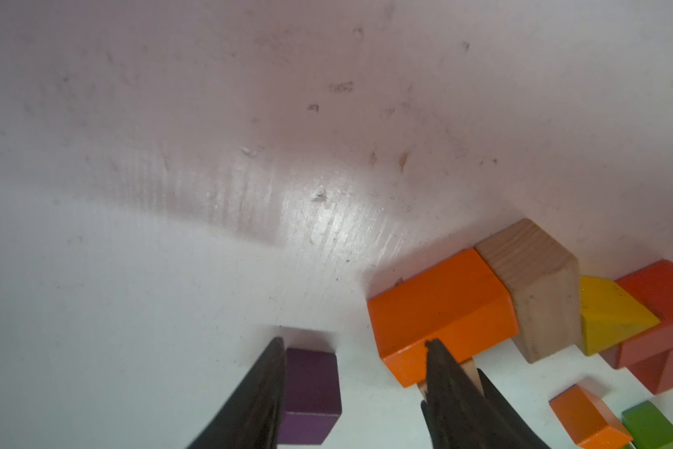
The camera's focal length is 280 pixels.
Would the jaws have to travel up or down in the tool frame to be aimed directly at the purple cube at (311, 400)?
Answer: To aim directly at the purple cube at (311, 400), the end effector must shift, in its own frame, down.
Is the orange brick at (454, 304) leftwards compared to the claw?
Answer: Nope
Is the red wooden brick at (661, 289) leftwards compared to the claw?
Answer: Nope
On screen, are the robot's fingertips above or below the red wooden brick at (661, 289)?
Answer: In the picture, the robot's fingertips are below the red wooden brick at (661, 289).
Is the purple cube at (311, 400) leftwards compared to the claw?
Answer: Yep
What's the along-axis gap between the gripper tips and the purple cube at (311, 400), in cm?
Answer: Roughly 1.4cm.
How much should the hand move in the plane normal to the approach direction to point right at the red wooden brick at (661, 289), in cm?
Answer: Move the gripper 17.5cm to the right and 2.5cm down.
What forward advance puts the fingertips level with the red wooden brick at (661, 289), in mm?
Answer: The red wooden brick at (661, 289): 54mm.
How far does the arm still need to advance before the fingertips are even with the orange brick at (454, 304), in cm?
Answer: About 2.4cm along the axis.
